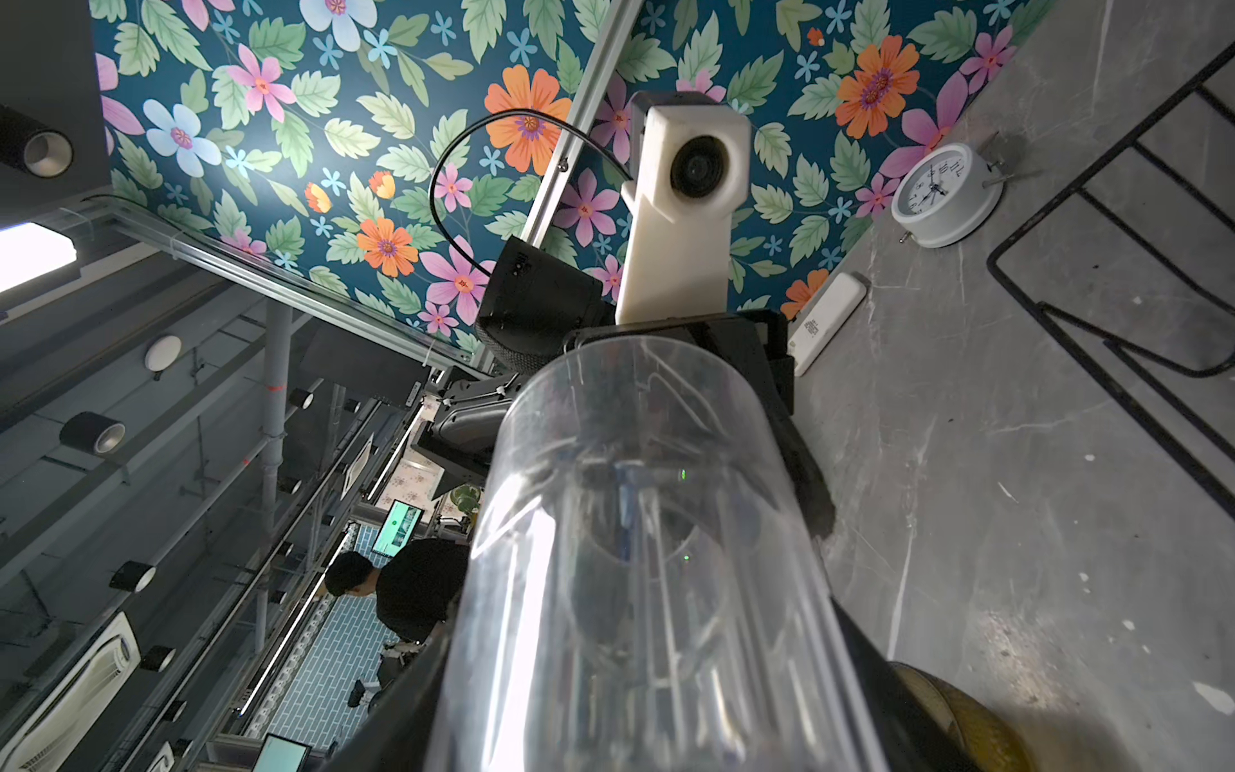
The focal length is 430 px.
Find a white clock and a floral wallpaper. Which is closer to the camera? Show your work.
White clock: at (949, 191), depth ≈ 41.7 cm
Floral wallpaper: at (285, 114), depth ≈ 57.5 cm
Comparison: 41.7 < 57.5
Answer: white clock
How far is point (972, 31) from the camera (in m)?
0.514
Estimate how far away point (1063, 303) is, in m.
0.327
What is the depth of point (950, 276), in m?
0.428
